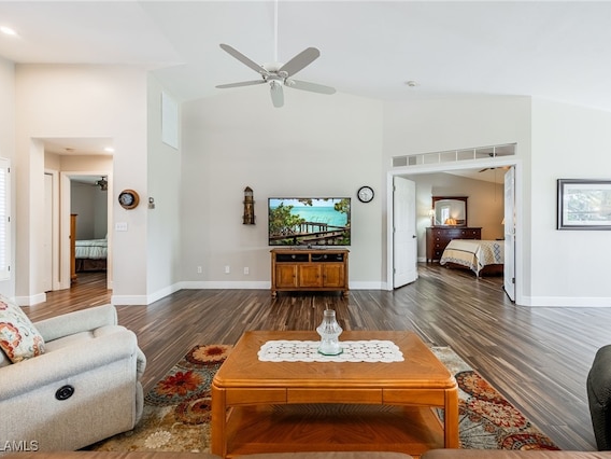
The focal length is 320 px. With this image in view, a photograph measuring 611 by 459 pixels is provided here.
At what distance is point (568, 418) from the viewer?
74.6 inches

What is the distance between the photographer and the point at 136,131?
182 inches

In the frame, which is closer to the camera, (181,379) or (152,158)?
(181,379)

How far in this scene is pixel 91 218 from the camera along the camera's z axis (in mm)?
10394

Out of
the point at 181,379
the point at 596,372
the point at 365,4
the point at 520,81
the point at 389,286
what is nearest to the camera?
the point at 596,372

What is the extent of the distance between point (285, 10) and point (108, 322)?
3533 millimetres

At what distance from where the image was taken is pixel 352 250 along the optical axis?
5.75m

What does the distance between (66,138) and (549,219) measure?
23.0 ft

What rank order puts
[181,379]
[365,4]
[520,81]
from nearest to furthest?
[181,379]
[365,4]
[520,81]

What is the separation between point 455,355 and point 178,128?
543 centimetres

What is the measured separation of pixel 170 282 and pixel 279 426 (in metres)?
4.41

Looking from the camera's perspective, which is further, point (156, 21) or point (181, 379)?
point (156, 21)

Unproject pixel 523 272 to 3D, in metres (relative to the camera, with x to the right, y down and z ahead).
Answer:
(3.17, 0.62, 4.62)

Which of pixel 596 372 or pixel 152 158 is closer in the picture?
pixel 596 372

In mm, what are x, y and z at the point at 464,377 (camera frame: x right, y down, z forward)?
(1190, 1108, 2384)

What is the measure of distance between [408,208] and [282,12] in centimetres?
399

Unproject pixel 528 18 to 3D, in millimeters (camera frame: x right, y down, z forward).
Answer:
(2130, -2005, 3028)

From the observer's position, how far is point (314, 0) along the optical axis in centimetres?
330

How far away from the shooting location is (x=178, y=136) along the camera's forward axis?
5.69m

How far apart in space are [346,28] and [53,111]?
419 cm

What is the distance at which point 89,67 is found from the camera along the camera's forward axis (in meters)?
4.57

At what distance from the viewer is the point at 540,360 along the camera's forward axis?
272 centimetres

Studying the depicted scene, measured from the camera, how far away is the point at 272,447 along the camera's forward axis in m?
1.48
